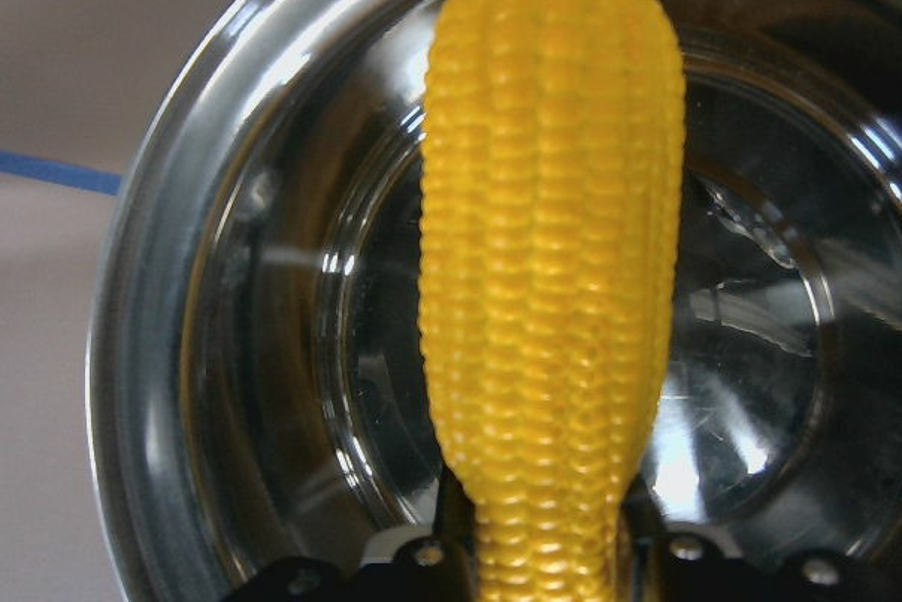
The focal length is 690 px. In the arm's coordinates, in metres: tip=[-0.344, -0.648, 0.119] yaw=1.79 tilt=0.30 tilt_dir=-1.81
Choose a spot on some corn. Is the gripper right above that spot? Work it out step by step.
Corn: pixel (551, 259)
Going straight down, the gripper lands at: (535, 494)
Error right in the picture ≈ 0.010 m
Error up in the picture ≈ 0.054 m
Picture right, in the arm's axes = (cos(yaw), sin(yaw)) = (cos(1.79), sin(1.79)) = (-0.217, 0.976)
Picture up, in the arm's axes = (-sin(yaw), cos(yaw)) = (-0.976, -0.217)
Move = error right × picture right + error up × picture up = 0.010 × (-0.217, 0.976) + 0.054 × (-0.976, -0.217) = (-0.055, -0.002) m
Goal = tip + move = (-0.344, -0.648) + (-0.055, -0.002) = (-0.399, -0.650) m
Distance to move = √((-0.055)² + (-0.002)²) = 0.055 m
Lined up (within 0.02 m)? 0.055 ≥ 0.02, so no
